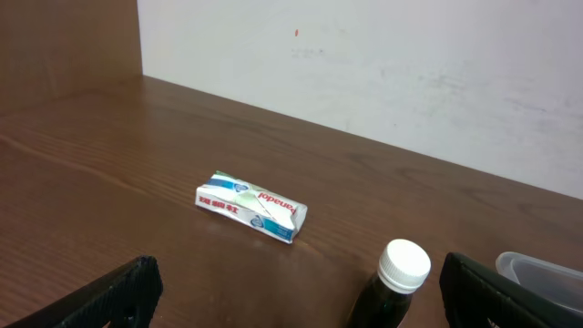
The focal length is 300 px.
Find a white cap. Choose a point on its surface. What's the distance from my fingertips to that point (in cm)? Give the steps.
Where the fingertips would meet: pixel (290, 269), depth ≈ 9.5 cm
White cap: pixel (405, 262), depth ≈ 18.4 cm
Forward = object depth − fingertip depth = 18.4 − 9.5 = 8.9 cm
Right of the fingertips ≈ 7.1 cm
Down from the fingertips ≈ 2.7 cm
Straight-line distance = √(forward² + right² + down²) = √(8.9² + 7.1² + 2.7²) = 11.7 cm
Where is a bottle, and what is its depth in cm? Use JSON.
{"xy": [383, 301], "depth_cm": 19.1}
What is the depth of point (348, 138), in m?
0.590
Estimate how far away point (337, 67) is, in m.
0.555
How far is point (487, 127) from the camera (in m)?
0.529
